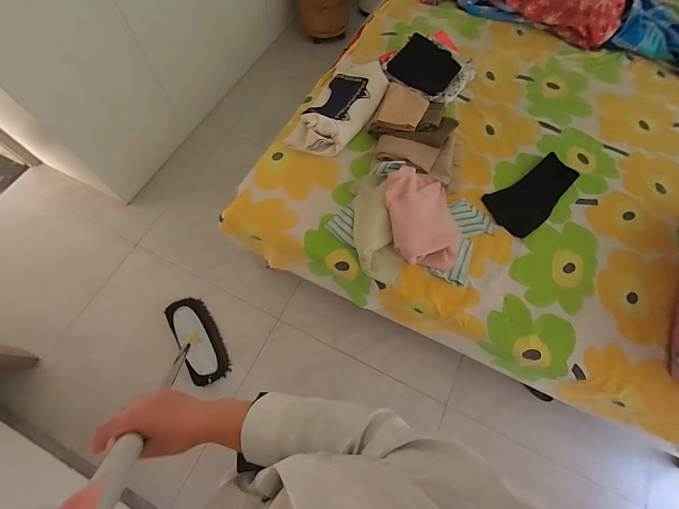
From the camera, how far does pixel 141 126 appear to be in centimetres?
168.9

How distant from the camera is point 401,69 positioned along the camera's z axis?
1.317 metres

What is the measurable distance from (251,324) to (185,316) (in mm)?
286

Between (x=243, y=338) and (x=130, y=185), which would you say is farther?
(x=130, y=185)

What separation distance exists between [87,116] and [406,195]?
1.543 meters

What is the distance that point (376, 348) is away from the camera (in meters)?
1.449

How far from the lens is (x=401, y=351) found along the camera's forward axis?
1.416 metres

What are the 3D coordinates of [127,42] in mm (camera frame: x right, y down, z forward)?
(-1004, -1006, 1539)

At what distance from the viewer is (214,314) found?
152.7 cm

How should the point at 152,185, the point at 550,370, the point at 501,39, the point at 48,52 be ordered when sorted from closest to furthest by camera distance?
1. the point at 550,370
2. the point at 48,52
3. the point at 501,39
4. the point at 152,185

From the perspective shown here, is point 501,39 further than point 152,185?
No

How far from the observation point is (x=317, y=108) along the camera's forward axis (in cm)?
124.0

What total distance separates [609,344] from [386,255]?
0.691 metres

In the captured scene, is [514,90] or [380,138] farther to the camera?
[514,90]

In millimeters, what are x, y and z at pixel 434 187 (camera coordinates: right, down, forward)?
(314, -220, 1071)

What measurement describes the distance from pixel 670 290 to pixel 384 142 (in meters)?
1.011

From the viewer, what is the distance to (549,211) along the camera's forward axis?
44.15 inches

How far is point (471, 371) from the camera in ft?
4.645

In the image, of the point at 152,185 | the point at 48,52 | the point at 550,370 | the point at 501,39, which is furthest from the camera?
the point at 152,185

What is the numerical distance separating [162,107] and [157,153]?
9.80 inches

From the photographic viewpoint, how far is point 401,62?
1323mm

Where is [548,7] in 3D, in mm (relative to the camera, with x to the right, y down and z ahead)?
(950, -1119, 1472)

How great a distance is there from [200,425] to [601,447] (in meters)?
1.682
